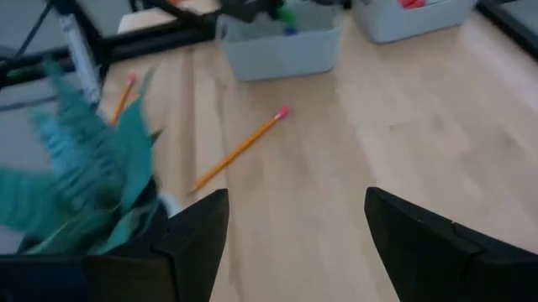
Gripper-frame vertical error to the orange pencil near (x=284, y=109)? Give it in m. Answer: Move the gripper 0.030 meters down.
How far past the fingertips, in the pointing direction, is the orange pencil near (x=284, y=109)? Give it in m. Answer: Around 0.322 meters to go.
